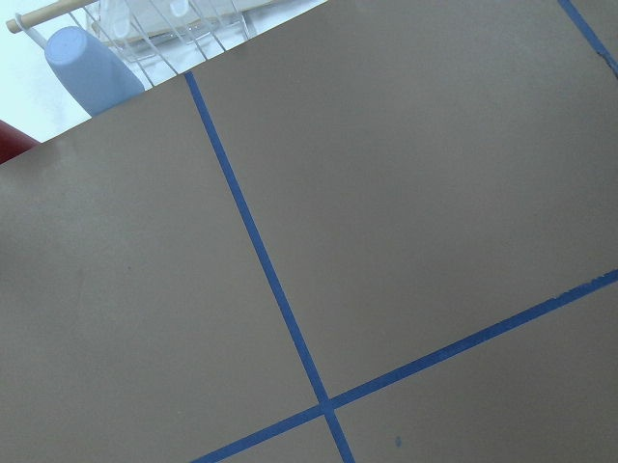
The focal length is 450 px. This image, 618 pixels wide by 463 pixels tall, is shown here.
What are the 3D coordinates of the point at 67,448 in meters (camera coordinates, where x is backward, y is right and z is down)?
(-0.448, -0.243, 0.215)

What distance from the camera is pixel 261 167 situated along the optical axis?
1.589ft

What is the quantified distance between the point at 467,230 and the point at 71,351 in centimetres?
42.4

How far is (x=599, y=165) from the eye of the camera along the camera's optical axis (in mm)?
433

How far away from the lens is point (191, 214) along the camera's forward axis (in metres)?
0.48

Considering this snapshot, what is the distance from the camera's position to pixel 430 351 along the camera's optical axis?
0.42 m

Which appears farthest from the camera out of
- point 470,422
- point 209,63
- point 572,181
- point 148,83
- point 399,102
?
point 148,83

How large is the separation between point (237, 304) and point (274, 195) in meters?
0.12

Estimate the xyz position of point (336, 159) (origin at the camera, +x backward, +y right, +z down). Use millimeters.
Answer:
(-474, 28, -79)

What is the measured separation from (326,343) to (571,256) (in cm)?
24.3

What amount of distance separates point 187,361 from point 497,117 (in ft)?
1.31

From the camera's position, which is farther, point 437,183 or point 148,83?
point 148,83

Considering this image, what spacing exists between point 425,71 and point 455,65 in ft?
0.10

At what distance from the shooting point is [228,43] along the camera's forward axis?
60.6 cm

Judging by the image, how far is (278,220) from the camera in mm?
468

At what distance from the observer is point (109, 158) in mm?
514

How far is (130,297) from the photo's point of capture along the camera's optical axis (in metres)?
0.47

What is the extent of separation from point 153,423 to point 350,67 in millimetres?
424

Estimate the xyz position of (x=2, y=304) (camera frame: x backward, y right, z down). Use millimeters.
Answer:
(-493, -339, 77)

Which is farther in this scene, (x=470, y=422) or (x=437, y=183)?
(x=437, y=183)

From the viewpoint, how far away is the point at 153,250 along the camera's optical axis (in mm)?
482

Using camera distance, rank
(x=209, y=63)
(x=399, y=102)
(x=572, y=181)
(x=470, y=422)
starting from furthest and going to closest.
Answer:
1. (x=209, y=63)
2. (x=399, y=102)
3. (x=572, y=181)
4. (x=470, y=422)

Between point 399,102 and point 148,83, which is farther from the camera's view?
point 148,83
